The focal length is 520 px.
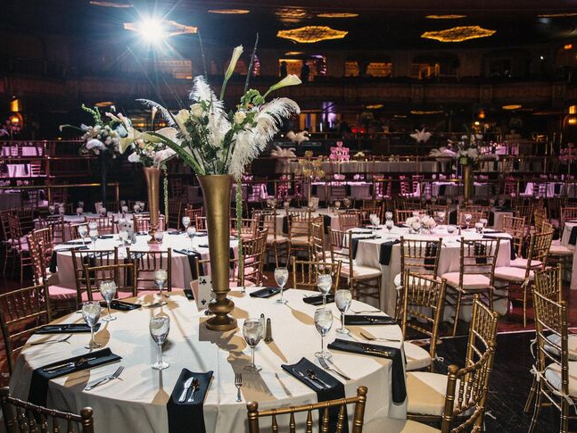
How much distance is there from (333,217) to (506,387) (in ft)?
14.9

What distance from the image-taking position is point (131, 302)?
3326 millimetres

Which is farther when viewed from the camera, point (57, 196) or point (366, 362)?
point (57, 196)

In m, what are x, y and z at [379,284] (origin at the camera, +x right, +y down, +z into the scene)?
(1.01, 0.75, 5.72)

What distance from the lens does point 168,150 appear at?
3995 mm

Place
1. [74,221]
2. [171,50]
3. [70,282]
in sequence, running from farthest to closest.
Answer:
[171,50] → [74,221] → [70,282]

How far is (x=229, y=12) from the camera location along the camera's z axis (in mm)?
14349

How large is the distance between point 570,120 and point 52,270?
1915 centimetres

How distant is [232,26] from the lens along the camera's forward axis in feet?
54.0

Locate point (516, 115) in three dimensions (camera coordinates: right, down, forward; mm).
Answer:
(8856, -3909, 20031)

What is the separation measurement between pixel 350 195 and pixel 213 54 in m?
10.5

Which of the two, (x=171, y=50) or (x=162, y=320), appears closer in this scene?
(x=162, y=320)

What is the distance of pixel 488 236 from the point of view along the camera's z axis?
5883mm

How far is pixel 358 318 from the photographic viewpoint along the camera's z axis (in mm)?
2891

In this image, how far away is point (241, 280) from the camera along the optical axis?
12.1 feet

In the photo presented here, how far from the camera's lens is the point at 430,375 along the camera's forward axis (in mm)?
2888

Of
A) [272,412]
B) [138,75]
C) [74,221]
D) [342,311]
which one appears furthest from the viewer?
[138,75]

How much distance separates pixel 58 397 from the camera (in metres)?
2.09

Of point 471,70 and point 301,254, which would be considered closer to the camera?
point 301,254

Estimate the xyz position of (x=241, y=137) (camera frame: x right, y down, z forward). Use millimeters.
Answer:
(-236, -396, 2574)

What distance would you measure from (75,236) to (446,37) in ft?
48.9

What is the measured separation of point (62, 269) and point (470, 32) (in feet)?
51.0

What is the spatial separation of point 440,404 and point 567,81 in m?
17.9
